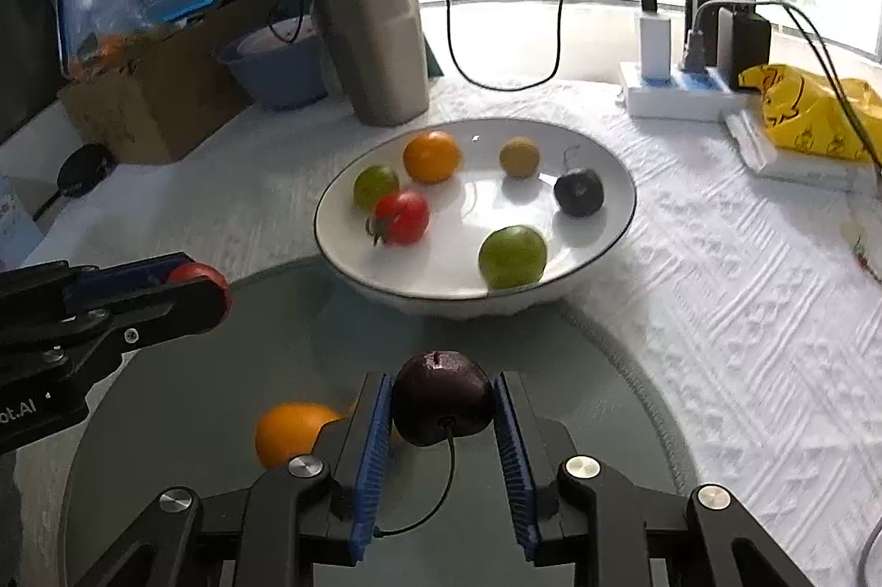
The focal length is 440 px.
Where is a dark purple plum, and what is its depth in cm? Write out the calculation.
Location: (442, 396)
Opposite edges: (428, 352), (451, 438)
Apparent size = √((451 − 428)² + (438 − 352)²) = 89 px
Real size ≈ 2.5 cm
Distance = focal length × real size / apparent size = 440 × 2.5 / 89 = 12.4 cm
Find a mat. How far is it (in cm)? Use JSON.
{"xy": [605, 395], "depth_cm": 16.6}
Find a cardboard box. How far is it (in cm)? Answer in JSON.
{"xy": [155, 88], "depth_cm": 36.4}
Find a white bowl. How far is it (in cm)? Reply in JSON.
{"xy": [620, 202], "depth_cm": 21.5}
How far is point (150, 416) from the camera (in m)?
0.19
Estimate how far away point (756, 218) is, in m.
0.22
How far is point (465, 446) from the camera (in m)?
0.16
